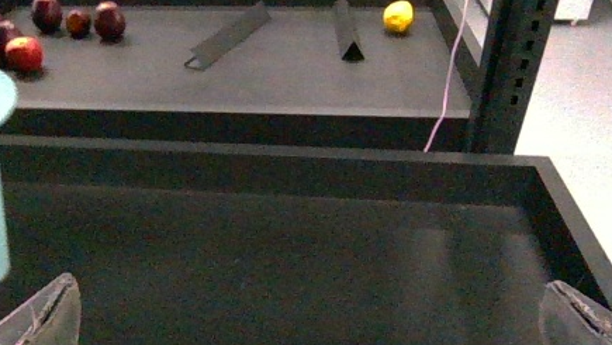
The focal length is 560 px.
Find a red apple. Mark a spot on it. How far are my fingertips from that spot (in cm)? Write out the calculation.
Where the fingertips would meet: pixel (307, 298), depth ≈ 10.0 cm
Red apple: pixel (24, 54), depth ≈ 115.0 cm
Ahead = object depth − fingertip depth = 115.0 − 10.0 = 105.0 cm
Right of the fingertips ≈ -50.0 cm
Down from the fingertips ≈ -26.7 cm
Distance = √(ahead² + right² + down²) = √(105.0² + (-50.0)² + (-26.7)²) = 119.3 cm
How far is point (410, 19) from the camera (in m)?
1.342
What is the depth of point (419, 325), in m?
0.614
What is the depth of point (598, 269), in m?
0.594
